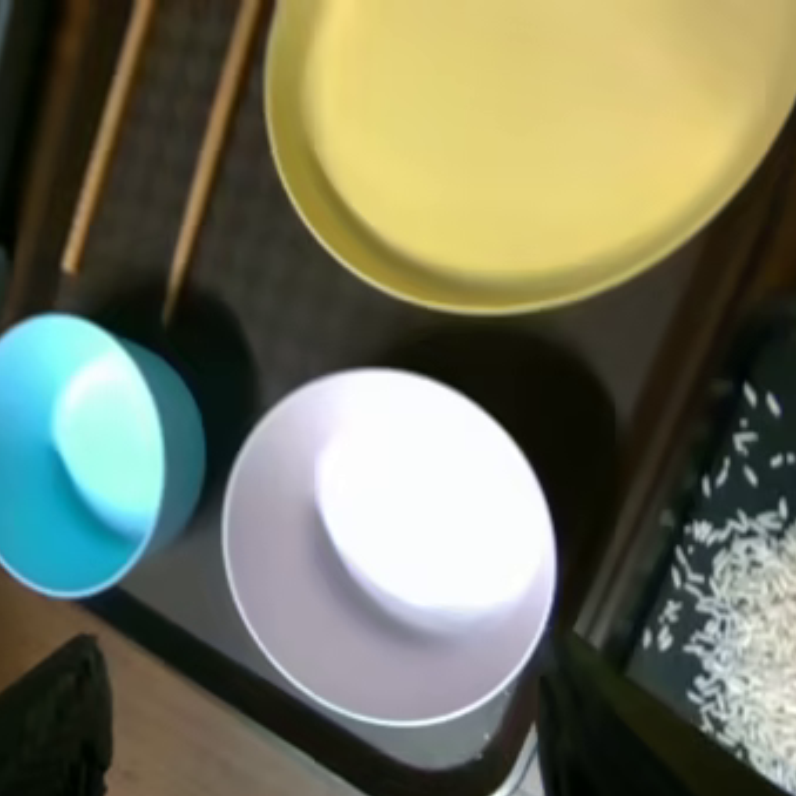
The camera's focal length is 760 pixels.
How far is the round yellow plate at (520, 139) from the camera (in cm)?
26.6
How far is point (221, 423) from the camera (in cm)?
34.1
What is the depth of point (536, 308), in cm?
26.2
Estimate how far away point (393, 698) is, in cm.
27.2
